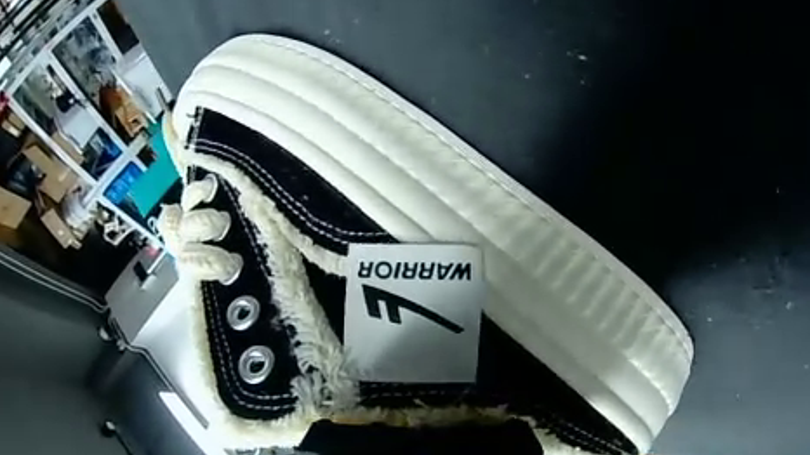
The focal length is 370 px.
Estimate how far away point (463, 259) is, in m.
0.08
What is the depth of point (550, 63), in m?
0.06
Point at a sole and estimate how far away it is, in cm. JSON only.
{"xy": [581, 311], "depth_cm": 7.5}
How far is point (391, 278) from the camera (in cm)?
8.4
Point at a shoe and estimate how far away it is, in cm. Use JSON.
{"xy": [306, 160], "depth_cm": 9.8}
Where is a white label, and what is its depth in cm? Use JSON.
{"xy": [414, 294], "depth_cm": 8.2}
